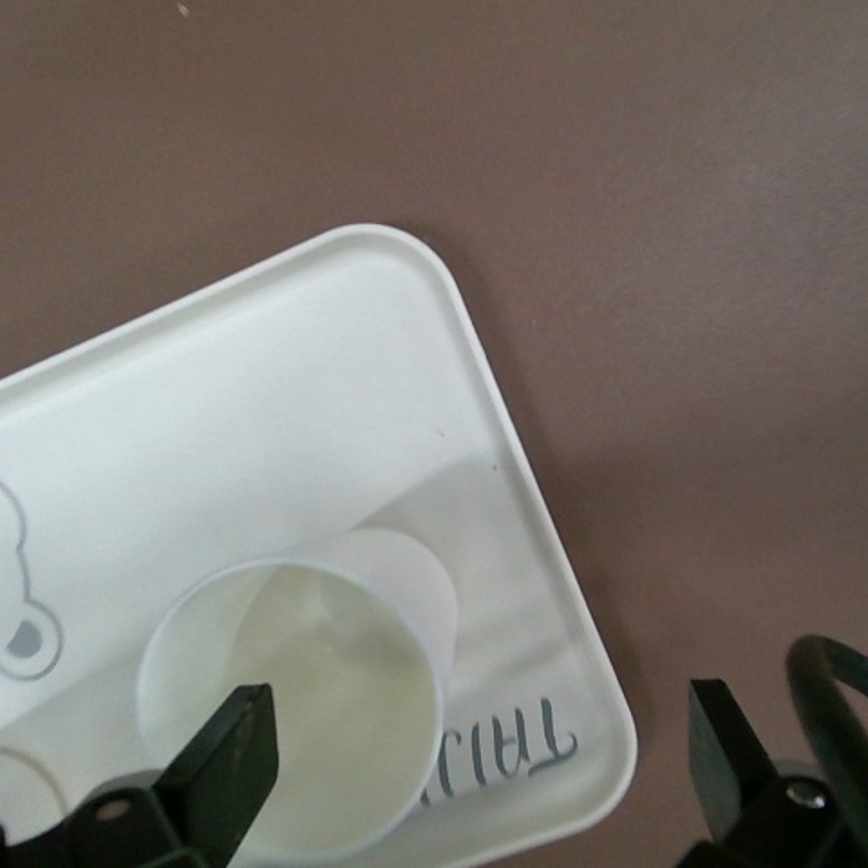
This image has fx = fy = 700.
The gripper must shift which way to line up with the cup at x=344, y=619, left or right?
left
The gripper must shift which way to line up with the tray at x=311, y=396, left or right?
left
How far should I advance the hand so its fingertips are level with the tray at x=311, y=396? Measure in inches. Just the number.
3.6
